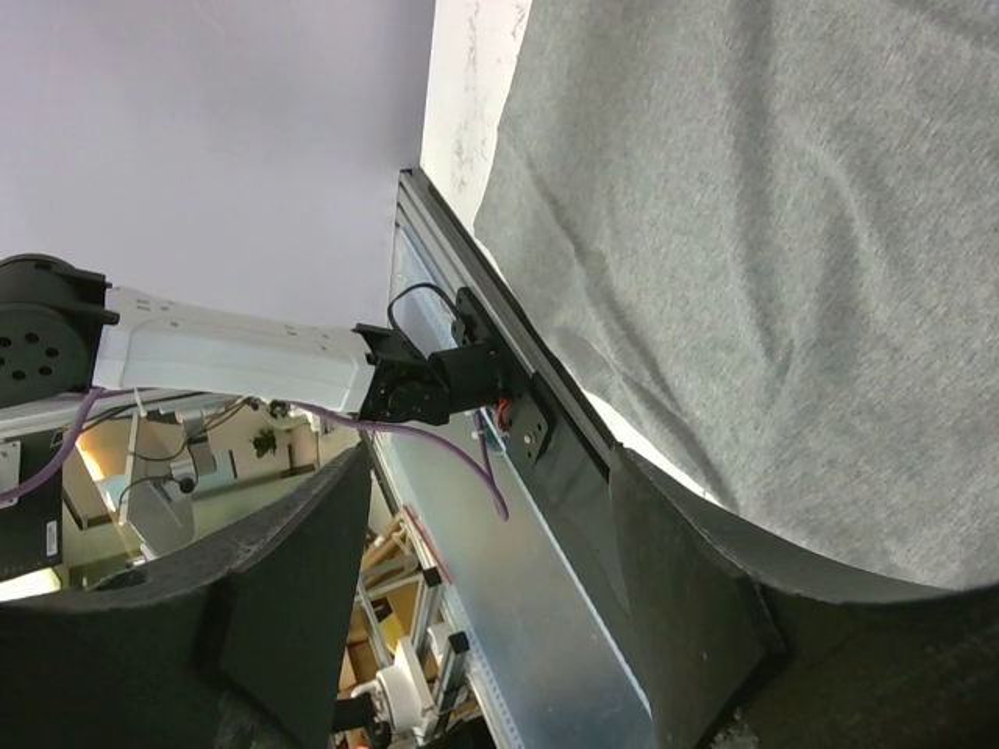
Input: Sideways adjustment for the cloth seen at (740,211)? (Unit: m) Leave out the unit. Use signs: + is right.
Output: 0.130
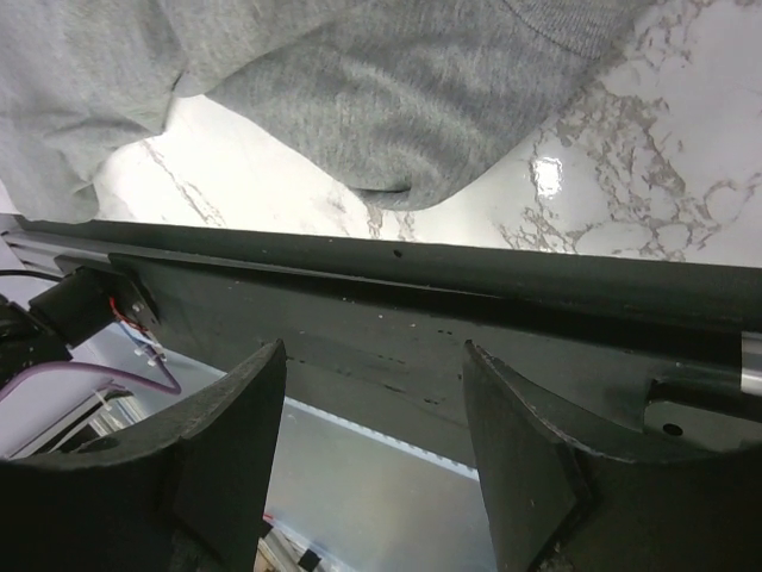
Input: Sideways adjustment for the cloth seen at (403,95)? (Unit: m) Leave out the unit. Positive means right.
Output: 0.010
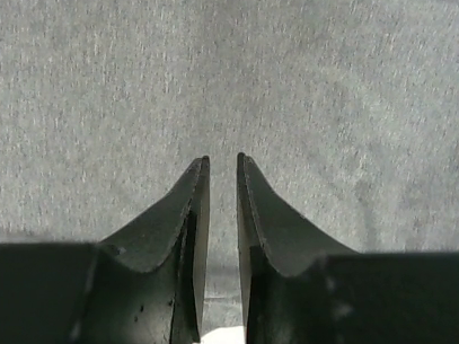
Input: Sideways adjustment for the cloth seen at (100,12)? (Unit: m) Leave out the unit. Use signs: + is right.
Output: -0.073
